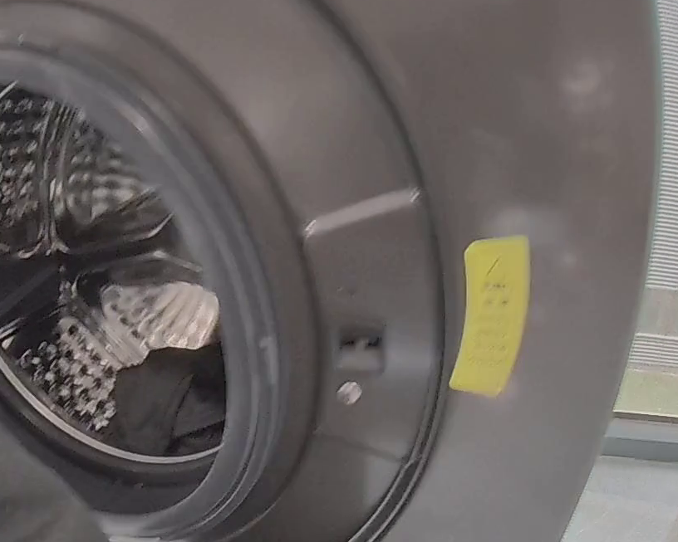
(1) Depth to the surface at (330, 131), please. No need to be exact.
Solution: I'd say 146 mm.
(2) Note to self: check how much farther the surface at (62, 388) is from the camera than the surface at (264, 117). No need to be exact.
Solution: Roughly 202 mm farther from the camera.
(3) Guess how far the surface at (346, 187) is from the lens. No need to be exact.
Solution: Somewhere near 152 mm.
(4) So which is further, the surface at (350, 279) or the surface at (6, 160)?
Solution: It's the surface at (6, 160).
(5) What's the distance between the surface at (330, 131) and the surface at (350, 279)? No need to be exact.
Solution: Best guess: 51 mm.
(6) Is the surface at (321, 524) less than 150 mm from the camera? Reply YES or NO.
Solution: NO
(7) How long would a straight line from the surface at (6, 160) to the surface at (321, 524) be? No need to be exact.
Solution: roughly 528 mm
